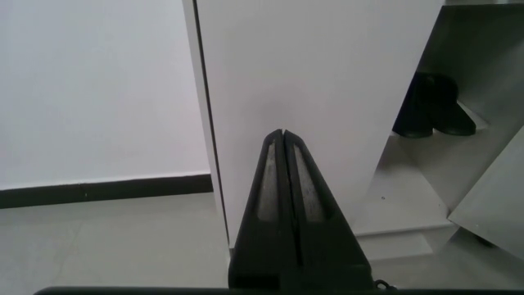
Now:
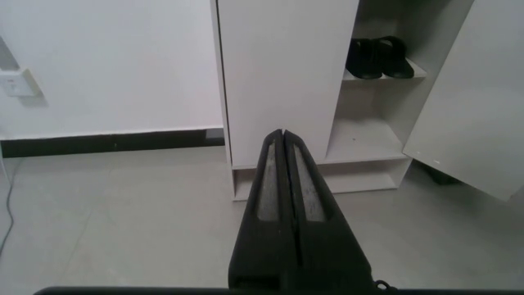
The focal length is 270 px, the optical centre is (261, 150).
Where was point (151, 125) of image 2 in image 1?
[129, 172]
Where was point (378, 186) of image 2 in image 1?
[411, 252]
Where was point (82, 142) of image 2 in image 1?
[43, 192]
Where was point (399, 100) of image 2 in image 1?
[441, 149]
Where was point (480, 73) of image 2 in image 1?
out of view
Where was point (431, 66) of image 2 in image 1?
[498, 119]
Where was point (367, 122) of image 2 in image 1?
[396, 171]
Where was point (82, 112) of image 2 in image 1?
[39, 160]
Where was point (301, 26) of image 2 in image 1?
[331, 83]
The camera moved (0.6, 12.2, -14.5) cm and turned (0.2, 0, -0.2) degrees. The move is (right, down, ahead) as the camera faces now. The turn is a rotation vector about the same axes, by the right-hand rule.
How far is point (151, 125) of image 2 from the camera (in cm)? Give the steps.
Same point in image 1: (129, 172)
Lens distortion: small
Corrected for the turn = (129, 172) rotated by (-0.2, 0, 0.2) degrees = (129, 172)
Shift in y = 172 − 125 = 47 px
Pixels from centre = 172 − 150 = 22 px
Depth = (focal length × move down − pixels from centre × move ahead) ÷ shift = (270 × 12.2 − 22 × (-14.5)) ÷ 47 = (3294 − (-319)) ÷ 47 = 3613 ÷ 47 = 76.9 cm
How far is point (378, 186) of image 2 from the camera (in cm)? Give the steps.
Same point in image 1: (411, 252)
Lens distortion: small
Corrected for the turn = (411, 252) rotated by (-0.2, 0, 0.2) degrees = (411, 254)
Shift in y = 254 − 186 = 68 px
Pixels from centre = 254 − 150 = 104 px
Depth = (focal length × move down − pixels from centre × move ahead) ÷ shift = (270 × 12.2 − 104 × (-14.5)) ÷ 68 = (3294 − (-1508)) ÷ 68 = 4802 ÷ 68 = 70.6 cm
